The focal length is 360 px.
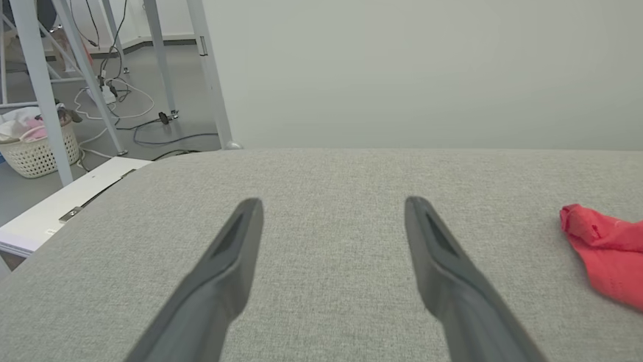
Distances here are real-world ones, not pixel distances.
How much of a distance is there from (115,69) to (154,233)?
2456mm

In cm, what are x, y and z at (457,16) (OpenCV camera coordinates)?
(20.8, -25.3, 55.0)

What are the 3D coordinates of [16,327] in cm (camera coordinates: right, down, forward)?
(-22.0, 10.6, 24.9)

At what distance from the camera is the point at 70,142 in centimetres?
123.5

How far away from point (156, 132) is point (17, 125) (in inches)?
18.51

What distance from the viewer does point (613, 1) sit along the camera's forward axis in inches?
19.69

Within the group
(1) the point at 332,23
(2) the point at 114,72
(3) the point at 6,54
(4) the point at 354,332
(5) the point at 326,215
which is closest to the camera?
(4) the point at 354,332

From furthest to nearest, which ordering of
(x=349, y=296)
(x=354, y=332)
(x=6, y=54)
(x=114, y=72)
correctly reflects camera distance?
1. (x=114, y=72)
2. (x=6, y=54)
3. (x=349, y=296)
4. (x=354, y=332)

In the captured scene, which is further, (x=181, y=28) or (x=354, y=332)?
(x=181, y=28)

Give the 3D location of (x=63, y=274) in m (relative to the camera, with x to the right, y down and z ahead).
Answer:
(-0.217, 0.078, 0.294)

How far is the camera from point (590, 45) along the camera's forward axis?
53.7 centimetres

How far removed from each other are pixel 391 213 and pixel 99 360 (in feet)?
0.781

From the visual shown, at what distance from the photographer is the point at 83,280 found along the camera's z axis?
28.2cm

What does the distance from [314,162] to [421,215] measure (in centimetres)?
32.5

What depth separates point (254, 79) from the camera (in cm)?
66.7

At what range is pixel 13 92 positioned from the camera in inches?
78.33

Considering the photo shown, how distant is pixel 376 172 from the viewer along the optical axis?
38.0 cm

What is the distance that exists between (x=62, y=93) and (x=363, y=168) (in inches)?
90.50

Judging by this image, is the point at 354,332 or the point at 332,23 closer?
the point at 354,332

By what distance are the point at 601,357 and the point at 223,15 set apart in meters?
0.654

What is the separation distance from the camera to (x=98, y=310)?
0.834ft

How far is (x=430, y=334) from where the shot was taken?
215 millimetres

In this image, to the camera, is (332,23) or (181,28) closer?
(332,23)
